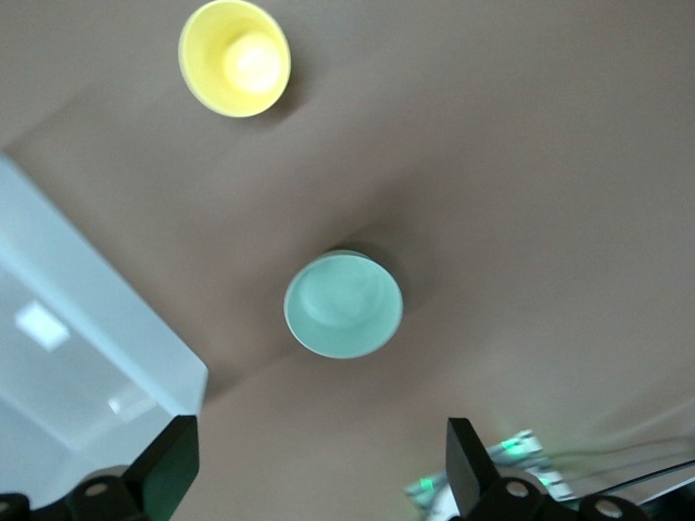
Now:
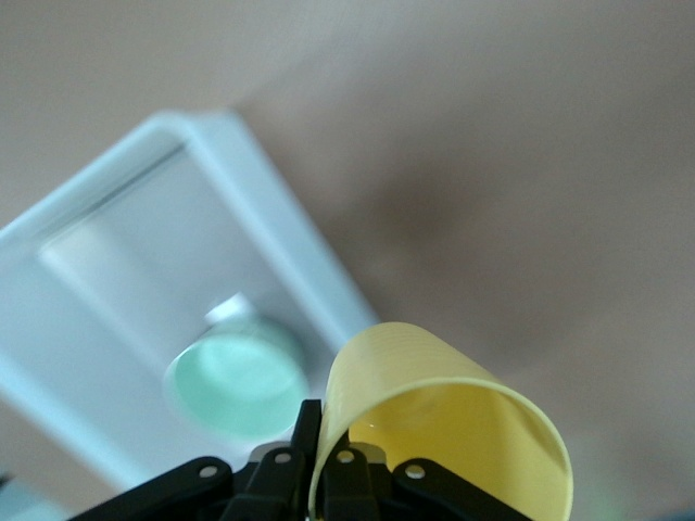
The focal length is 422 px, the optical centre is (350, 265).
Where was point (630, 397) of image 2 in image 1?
[389, 360]
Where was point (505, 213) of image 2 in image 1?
[240, 217]
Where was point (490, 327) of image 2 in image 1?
[257, 310]
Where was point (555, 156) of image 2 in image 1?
[264, 172]
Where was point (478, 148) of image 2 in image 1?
[203, 169]
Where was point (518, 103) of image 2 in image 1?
[223, 135]
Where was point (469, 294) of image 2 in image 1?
[232, 284]
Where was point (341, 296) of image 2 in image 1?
[124, 293]
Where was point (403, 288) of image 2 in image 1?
[178, 283]
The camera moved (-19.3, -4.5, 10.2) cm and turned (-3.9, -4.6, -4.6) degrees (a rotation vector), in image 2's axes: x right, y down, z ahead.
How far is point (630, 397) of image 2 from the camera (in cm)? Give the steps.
In image 1: (389, 360)
Lens distortion: small
With the camera's turn undone = (389, 360) rotated by (3.9, 4.6, 4.6) degrees = (416, 335)
Parallax in x = 416 - 630 = -214 px
Pixels from centre = 416 - 350 = 66 px
Depth = (focal length * move right - pixels from centre * move ahead) / parallax = (422 * (-19.3) - 66 * 10.2) / (-214) = (-8144.6 - 673.2) / (-214) = -8817.8 / (-214) = 41.2 cm
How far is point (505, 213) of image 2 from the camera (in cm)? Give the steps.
In image 1: (240, 217)
Lens distortion: small
With the camera's turn undone = (240, 217) rotated by (3.9, 4.6, 4.6) degrees = (280, 181)
Parallax in x = 280 - 505 = -225 px
Pixels from centre = 280 - 350 = -70 px
Depth = (focal length * move right - pixels from centre * move ahead) / parallax = (422 * (-19.3) - (-70) * 10.2) / (-225) = (-8144.6 - (-714)) / (-225) = -7430.6 / (-225) = 33.0 cm
